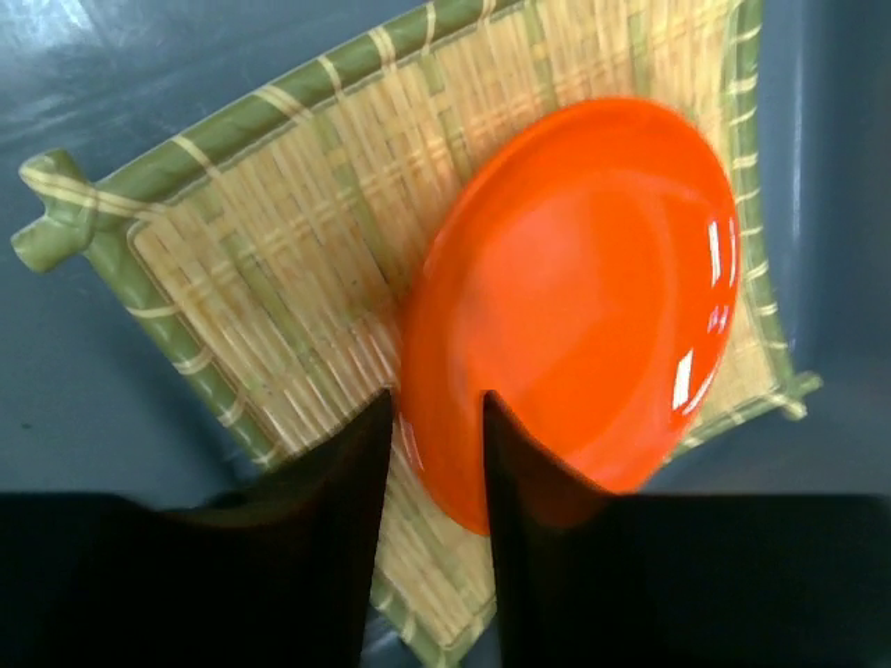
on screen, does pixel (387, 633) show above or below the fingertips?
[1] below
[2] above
1
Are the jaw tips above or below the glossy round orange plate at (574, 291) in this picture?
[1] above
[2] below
2
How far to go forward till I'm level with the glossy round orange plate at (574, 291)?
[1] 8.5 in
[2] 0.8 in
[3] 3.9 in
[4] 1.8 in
4
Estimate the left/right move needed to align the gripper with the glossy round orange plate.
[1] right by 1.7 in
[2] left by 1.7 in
1
